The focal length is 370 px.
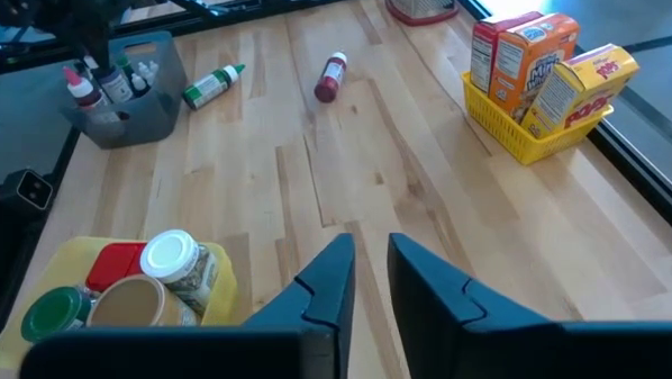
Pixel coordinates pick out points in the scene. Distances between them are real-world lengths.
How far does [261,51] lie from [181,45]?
19.0cm

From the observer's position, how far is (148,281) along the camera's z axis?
28.5cm

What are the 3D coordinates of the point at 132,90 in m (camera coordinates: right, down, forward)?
(-0.326, -0.158, 0.587)

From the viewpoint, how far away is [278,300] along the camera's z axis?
67 mm

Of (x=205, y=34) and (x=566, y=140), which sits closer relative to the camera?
(x=566, y=140)

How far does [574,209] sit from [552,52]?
17.5 centimetres

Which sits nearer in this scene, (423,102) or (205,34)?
(423,102)

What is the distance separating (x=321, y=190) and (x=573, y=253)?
0.287 m

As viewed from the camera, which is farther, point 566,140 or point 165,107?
point 165,107

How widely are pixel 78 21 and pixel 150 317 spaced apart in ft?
1.322

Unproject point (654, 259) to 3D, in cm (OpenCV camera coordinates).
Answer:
(31.7, 6.9, 35.5)

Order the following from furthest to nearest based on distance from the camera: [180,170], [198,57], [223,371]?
[198,57]
[180,170]
[223,371]

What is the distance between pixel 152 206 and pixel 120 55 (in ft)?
1.016

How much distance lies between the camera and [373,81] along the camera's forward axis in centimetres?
59.7

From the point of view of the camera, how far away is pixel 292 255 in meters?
0.413

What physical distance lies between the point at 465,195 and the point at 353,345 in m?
0.217

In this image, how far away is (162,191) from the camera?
0.502 meters

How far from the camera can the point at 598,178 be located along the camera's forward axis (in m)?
0.423

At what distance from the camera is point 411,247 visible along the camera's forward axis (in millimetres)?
93

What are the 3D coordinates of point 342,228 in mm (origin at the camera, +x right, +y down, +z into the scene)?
(7, 46, 427)

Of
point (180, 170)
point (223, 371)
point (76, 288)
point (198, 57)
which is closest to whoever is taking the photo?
point (223, 371)

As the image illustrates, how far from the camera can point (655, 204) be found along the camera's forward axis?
1.273 feet

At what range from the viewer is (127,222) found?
0.477 m
